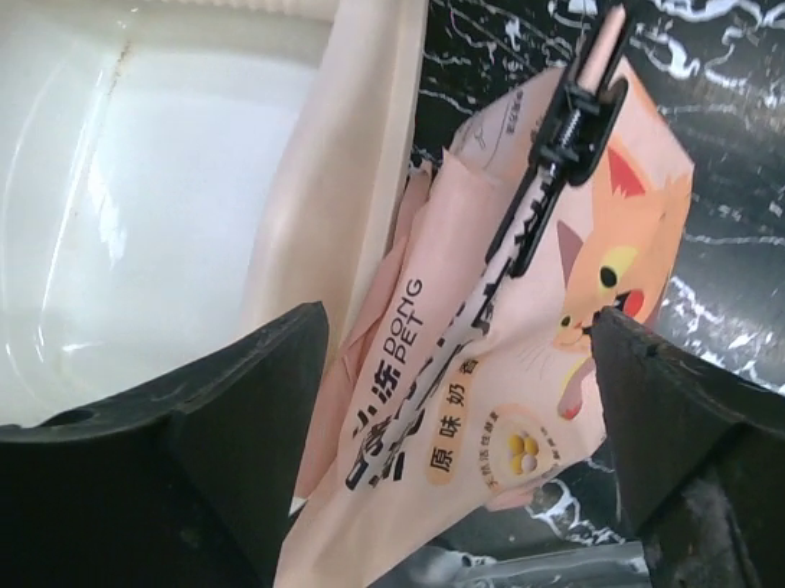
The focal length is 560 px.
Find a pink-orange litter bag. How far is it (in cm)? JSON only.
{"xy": [452, 408], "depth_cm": 21.4}
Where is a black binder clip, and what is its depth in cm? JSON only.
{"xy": [573, 133], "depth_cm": 17.9}
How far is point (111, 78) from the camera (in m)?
0.410
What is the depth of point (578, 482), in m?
0.333
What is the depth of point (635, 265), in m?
0.241
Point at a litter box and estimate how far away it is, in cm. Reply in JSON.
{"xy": [212, 54], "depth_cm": 40.1}
